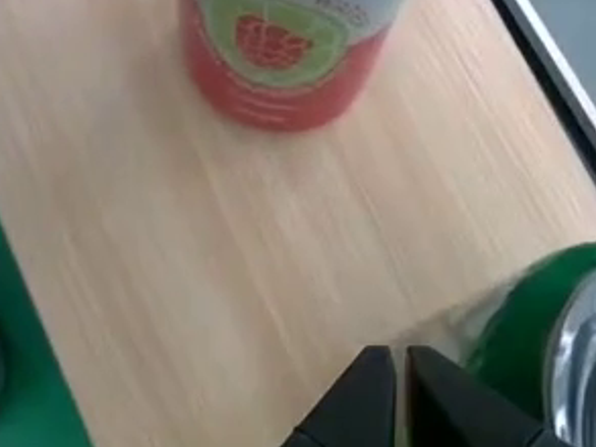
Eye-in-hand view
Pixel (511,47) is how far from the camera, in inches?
10.0 in
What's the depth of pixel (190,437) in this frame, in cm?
19.7 cm
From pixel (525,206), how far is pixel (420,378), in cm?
16.0 cm
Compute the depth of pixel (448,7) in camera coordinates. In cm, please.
25.4 cm
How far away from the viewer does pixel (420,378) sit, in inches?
3.6 in
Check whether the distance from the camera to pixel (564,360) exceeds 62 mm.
Yes
